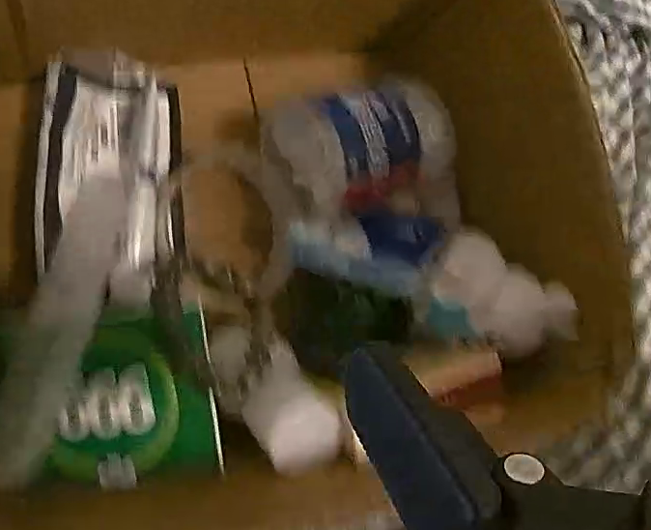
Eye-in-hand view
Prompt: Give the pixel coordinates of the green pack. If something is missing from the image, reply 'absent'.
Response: (122,410)

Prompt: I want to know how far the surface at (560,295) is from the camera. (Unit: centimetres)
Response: 28 cm

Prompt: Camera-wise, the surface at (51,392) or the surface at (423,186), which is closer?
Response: the surface at (51,392)

